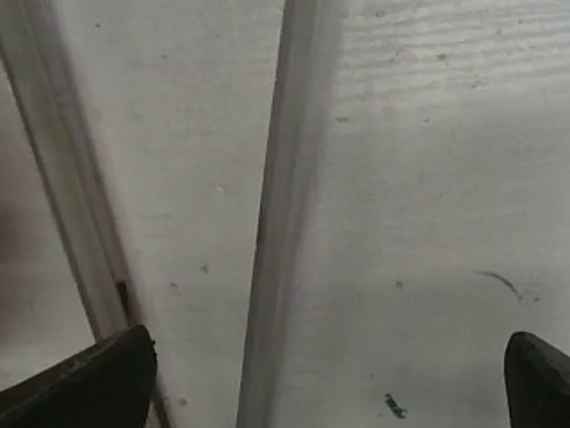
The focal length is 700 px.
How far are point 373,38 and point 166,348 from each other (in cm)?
10.2

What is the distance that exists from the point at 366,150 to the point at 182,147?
0.05 metres

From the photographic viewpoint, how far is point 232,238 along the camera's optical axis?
0.19 meters

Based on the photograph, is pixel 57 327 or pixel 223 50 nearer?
pixel 223 50

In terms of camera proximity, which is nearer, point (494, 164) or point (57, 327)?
point (494, 164)

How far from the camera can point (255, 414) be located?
0.20 metres

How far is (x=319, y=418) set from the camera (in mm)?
193

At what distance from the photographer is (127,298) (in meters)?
0.20

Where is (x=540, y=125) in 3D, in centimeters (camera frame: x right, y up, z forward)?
(6.2, 2.2, 16.7)

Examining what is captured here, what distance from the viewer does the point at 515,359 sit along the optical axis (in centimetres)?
14.3

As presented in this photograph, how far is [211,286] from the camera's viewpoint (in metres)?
0.20

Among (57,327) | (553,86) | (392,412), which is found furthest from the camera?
(57,327)

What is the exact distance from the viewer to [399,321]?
183 millimetres

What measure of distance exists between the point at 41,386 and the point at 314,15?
0.11 meters

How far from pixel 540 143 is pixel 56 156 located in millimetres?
129

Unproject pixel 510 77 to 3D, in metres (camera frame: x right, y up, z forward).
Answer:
(0.055, 0.033, 0.167)

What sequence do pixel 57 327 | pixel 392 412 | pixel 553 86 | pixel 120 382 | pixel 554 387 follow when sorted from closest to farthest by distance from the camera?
pixel 554 387 → pixel 120 382 → pixel 553 86 → pixel 392 412 → pixel 57 327

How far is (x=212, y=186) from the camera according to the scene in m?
0.19

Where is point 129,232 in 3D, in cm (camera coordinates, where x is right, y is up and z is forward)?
(-4.3, -0.6, 19.8)

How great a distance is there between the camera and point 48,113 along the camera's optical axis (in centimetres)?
19.9

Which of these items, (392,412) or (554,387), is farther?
(392,412)

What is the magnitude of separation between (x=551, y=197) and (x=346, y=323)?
63mm

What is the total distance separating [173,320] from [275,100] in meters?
0.07
